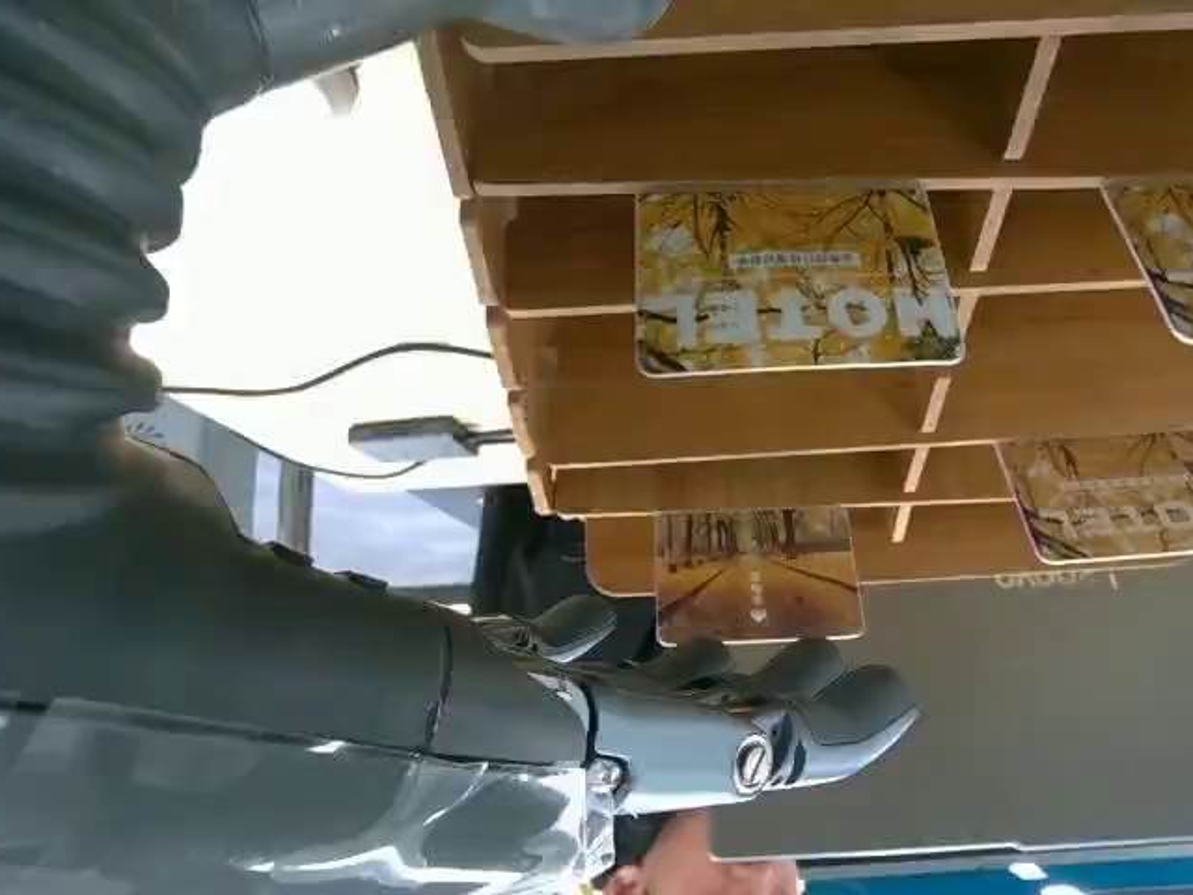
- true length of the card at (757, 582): 5.4 centimetres
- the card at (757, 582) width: 3.7 centimetres
